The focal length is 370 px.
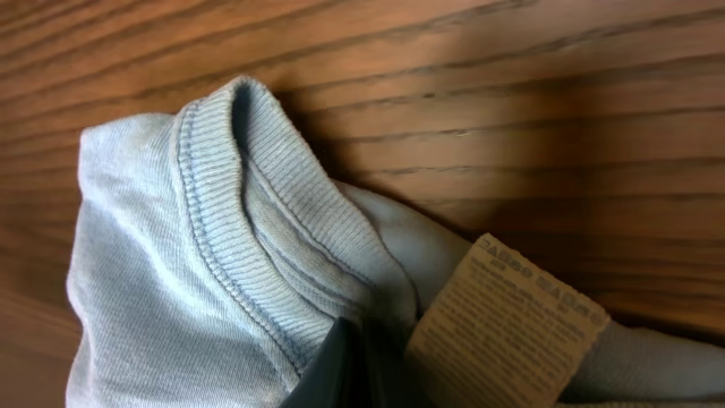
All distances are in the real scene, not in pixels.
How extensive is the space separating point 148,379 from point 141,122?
74 mm

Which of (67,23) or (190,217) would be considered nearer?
(190,217)

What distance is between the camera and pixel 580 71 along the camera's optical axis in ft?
0.25

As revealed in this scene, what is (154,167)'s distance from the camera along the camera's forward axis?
103mm

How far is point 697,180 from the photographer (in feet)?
0.25

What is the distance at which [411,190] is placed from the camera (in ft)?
0.32

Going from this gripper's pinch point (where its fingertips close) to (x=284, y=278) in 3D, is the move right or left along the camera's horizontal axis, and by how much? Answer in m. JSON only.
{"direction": "left", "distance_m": 0.019}

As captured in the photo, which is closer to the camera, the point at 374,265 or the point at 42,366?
the point at 374,265

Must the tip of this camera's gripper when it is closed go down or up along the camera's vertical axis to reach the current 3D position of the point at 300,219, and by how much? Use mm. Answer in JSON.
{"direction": "up", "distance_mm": 30}

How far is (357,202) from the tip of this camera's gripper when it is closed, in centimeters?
3.5

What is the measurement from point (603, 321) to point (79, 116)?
0.554 feet

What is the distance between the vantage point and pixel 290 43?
97mm

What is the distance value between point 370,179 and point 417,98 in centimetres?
2.4

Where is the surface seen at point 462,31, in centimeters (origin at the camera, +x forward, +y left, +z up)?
(8.3, -2.3, 3.9)

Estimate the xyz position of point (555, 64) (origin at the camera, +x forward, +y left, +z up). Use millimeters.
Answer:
(78, -42, 30)

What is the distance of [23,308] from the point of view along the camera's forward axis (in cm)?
18.2

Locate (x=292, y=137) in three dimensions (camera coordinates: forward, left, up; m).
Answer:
(0.094, 0.017, 0.017)

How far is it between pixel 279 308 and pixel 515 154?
7.1 centimetres

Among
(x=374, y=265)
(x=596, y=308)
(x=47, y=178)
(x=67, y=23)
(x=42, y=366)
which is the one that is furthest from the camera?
(x=42, y=366)

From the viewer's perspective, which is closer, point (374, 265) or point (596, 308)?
point (596, 308)

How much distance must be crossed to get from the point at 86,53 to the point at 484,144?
5.18 inches

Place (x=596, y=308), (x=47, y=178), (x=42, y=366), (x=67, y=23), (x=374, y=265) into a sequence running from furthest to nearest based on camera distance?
1. (x=42, y=366)
2. (x=47, y=178)
3. (x=67, y=23)
4. (x=374, y=265)
5. (x=596, y=308)

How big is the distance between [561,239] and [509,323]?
0.088ft

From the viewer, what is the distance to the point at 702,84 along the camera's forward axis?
0.233 feet

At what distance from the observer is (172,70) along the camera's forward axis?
11.2 cm

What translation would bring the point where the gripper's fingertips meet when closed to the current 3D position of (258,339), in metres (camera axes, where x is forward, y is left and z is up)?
(0.006, 0.027, -0.003)

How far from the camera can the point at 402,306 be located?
3.65 inches
